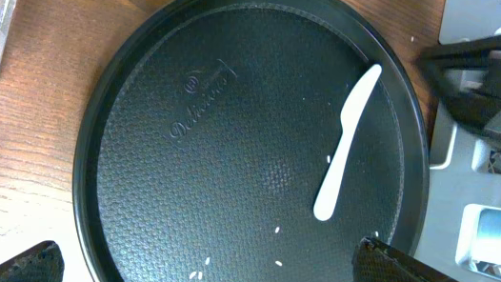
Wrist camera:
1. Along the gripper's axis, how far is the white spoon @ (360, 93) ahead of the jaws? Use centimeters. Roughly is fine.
approximately 25 cm
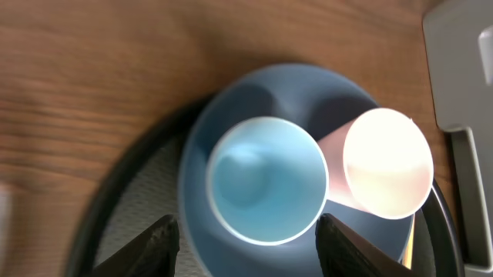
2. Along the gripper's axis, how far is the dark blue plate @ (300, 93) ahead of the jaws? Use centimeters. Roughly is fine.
approximately 15 cm
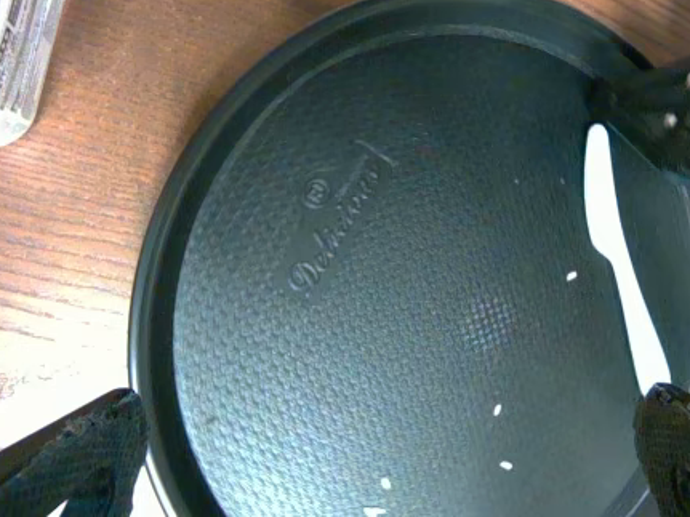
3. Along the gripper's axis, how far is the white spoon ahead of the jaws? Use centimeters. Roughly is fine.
approximately 22 cm
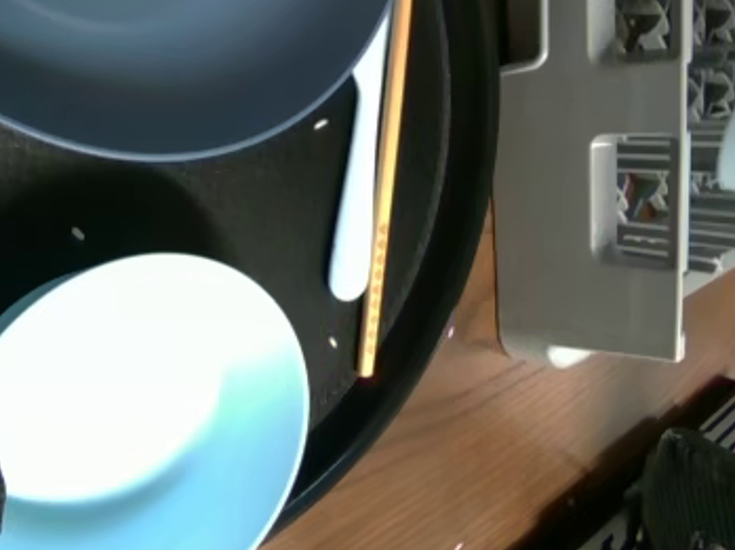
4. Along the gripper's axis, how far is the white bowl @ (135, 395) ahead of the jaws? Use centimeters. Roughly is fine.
approximately 13 cm
